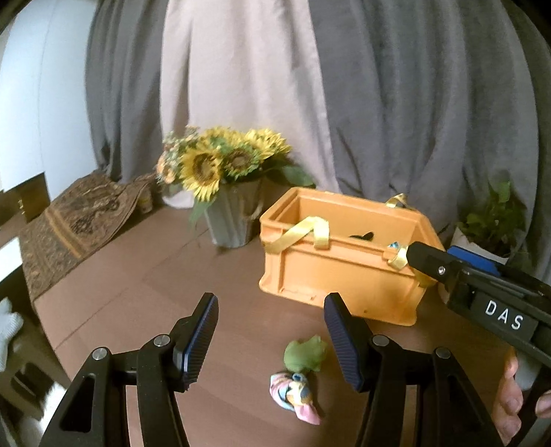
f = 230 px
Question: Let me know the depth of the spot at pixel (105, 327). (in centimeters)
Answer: 27.6 cm

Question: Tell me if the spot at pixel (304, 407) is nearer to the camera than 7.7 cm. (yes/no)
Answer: No

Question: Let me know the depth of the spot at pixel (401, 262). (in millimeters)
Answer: 262 mm

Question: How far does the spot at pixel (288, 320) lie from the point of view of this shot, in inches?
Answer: 13.2 in

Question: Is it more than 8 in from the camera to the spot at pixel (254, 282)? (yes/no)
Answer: Yes

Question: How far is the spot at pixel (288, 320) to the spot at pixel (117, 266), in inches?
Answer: 15.8 in

